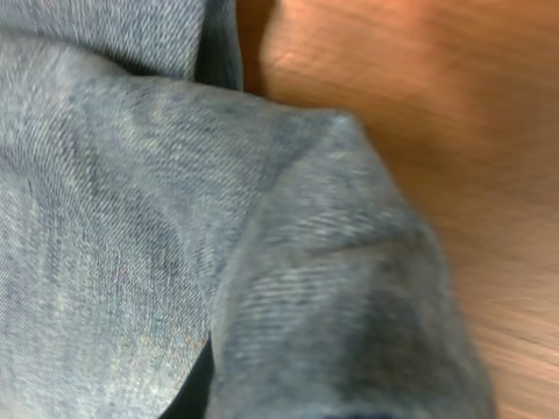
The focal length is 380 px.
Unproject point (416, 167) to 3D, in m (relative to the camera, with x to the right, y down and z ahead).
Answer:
(0.037, -0.012, 0.105)

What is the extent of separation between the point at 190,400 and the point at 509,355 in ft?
0.35

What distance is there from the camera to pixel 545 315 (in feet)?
0.37

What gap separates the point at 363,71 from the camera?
9.9 cm

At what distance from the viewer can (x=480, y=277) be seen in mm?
114

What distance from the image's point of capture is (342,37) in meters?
0.10

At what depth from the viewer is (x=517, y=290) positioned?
0.11 metres

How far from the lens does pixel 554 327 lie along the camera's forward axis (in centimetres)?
11.3

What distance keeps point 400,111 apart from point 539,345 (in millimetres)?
84

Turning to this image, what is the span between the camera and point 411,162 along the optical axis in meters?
0.10

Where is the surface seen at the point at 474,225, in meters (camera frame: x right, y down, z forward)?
(0.054, 0.004, 0.107)

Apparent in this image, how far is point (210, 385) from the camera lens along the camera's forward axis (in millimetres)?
64

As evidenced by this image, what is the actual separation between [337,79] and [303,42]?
0.01 metres

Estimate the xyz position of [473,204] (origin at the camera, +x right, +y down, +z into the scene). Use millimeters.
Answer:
(53, -1, 105)

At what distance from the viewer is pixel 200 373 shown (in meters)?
0.07
